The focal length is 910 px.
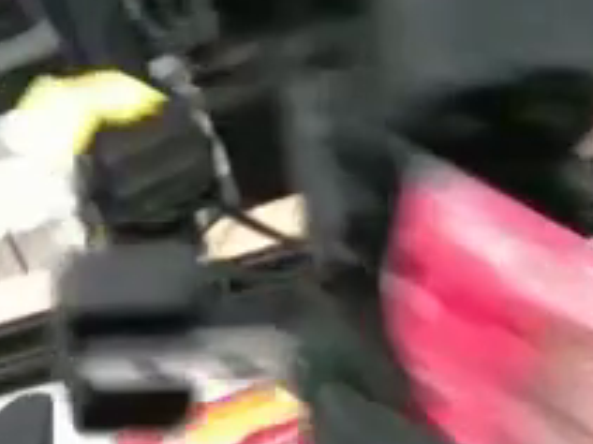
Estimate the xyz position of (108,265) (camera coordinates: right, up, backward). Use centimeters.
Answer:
(-4.2, -0.9, -19.8)

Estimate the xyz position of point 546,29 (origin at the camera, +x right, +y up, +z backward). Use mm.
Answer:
(44, 35, -182)

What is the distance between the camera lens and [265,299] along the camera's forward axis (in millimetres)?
203

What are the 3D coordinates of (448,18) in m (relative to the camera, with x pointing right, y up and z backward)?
(0.027, 0.037, -0.181)

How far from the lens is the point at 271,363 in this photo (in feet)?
0.659

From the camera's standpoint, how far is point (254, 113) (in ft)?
0.819

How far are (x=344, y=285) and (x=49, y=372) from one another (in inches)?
17.39

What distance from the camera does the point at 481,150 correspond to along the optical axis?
20.1cm

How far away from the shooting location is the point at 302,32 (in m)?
0.239

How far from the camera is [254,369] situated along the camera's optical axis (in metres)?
0.206

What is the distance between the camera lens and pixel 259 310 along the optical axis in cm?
20.1

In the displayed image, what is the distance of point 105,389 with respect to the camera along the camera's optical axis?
0.724ft

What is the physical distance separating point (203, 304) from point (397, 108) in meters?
0.059

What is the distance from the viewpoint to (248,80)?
0.255 meters
